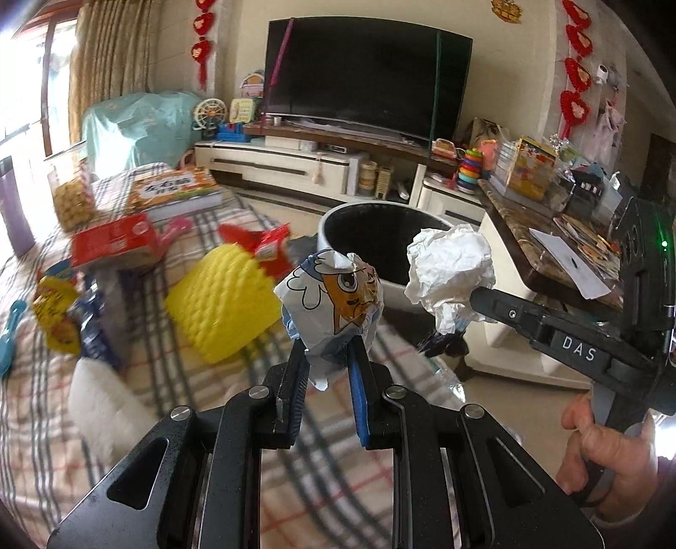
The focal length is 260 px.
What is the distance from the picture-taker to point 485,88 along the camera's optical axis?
100.3cm

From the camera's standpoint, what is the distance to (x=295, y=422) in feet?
0.225

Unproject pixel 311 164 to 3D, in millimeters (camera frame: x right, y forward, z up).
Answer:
(-77, 1344, 629)

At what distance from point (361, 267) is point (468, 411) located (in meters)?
0.070

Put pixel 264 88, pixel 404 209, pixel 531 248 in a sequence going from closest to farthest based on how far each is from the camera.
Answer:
pixel 404 209, pixel 531 248, pixel 264 88

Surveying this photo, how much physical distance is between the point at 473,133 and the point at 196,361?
1.618 m

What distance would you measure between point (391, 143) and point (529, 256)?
1021 mm

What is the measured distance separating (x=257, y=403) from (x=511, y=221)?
756mm

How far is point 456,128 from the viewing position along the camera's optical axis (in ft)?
3.609

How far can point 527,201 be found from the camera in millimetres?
713

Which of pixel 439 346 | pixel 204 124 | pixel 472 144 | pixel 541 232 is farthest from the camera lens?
pixel 204 124

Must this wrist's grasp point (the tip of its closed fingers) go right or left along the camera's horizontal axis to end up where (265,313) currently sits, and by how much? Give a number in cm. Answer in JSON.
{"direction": "left", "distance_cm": 4.0}

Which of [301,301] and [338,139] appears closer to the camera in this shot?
[301,301]

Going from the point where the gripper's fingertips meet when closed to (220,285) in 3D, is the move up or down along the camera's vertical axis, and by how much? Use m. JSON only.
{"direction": "up", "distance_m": 0.030}

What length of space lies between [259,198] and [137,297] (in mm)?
1430

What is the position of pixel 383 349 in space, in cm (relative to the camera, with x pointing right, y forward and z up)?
(4.5, 19.5, -5.6)

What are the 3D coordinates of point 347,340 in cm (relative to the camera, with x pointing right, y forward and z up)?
(0.9, 10.2, -2.5)

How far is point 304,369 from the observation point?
92mm

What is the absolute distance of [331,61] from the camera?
1096mm

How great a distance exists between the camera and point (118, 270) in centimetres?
16.9

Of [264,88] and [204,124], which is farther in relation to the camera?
[204,124]

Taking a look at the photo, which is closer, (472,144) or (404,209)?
(404,209)

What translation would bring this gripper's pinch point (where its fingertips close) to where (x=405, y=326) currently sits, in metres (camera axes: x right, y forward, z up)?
(0.072, 0.092, -0.008)

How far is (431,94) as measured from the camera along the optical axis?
1.018 metres

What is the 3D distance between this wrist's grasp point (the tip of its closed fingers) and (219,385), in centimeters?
8.8

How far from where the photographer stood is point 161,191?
349mm

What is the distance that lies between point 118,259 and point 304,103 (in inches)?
61.22
